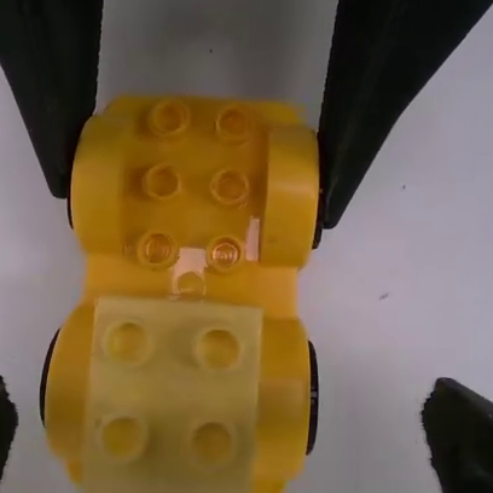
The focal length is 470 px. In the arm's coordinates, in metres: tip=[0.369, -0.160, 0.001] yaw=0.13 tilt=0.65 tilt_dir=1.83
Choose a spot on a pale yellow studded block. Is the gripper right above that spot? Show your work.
Pale yellow studded block: at (175, 364)
Going straight down, the gripper lands at: (216, 404)
Error right in the image ≈ -0.007 m
Error up in the image ≈ 0.008 m
Image right, in the arm's axes = (cos(yaw), sin(yaw)) = (cos(0.13), sin(0.13)) = (0.992, 0.130)
Image up, in the arm's axes = (-sin(yaw), cos(yaw)) = (-0.130, 0.992)
Move = error right × image right + error up × image up = -0.007 × (0.992, 0.130) + 0.008 × (-0.130, 0.992) = (-0.008, 0.007) m
Goal = tip + move = (0.369, -0.160) + (-0.008, 0.007) = (0.361, -0.153) m
Distance to move = √((-0.008)² + 0.007²) = 0.011 m
Lined up (within 0.02 m)? 0.011 < 0.02, so yes
